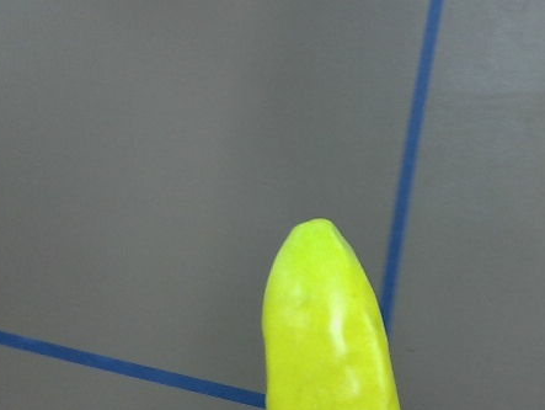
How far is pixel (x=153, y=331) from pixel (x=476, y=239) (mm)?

253 millimeters.

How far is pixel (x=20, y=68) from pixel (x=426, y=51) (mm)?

352 millimeters.

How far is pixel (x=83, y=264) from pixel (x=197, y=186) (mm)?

112 millimeters.

